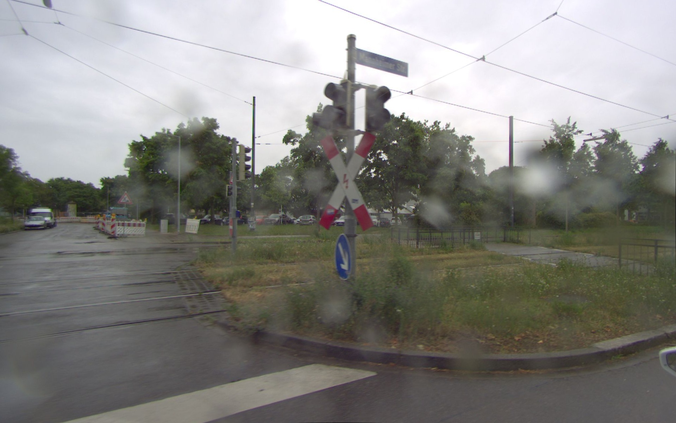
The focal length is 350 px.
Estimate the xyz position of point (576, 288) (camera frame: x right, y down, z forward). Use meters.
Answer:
(4.56, 1.37, 6.69)

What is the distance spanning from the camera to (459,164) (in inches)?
1214

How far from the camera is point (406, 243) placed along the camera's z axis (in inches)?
564

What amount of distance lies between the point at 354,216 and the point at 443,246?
1130 centimetres

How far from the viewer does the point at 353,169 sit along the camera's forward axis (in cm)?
454

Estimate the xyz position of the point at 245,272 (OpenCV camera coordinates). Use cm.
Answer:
(-215, 128, 788)

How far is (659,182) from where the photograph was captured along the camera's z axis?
25.7m

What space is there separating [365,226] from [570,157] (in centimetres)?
2177

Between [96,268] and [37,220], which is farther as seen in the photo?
[37,220]

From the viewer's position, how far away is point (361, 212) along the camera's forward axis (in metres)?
4.45

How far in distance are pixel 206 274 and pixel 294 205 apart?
3.97m

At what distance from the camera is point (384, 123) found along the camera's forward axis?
438 centimetres

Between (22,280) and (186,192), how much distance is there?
20.5 m

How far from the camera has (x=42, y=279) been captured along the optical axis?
24.5 feet

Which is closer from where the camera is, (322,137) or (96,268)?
(322,137)

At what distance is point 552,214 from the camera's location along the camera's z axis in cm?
3822

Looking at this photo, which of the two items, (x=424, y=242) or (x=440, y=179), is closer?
(x=424, y=242)

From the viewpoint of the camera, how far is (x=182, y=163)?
91.4ft

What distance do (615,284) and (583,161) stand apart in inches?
751

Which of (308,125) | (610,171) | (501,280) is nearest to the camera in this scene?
(308,125)

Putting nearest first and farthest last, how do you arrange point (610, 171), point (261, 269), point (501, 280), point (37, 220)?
point (501, 280) → point (261, 269) → point (610, 171) → point (37, 220)

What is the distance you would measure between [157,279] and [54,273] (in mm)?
18016

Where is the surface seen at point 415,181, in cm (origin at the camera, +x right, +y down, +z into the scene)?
(666, -278, 3078)
